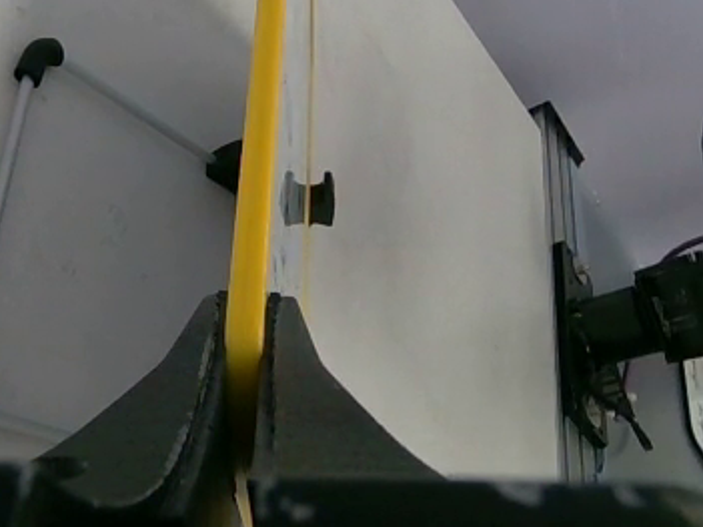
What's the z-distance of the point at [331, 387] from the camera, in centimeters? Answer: around 10.2 cm
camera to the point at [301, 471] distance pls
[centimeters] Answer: around 7.6 cm
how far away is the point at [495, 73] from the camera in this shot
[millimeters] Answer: around 829 mm
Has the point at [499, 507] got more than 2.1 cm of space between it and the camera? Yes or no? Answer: yes
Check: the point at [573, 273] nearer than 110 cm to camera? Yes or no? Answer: yes
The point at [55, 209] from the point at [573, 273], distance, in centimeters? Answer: around 59.7 cm
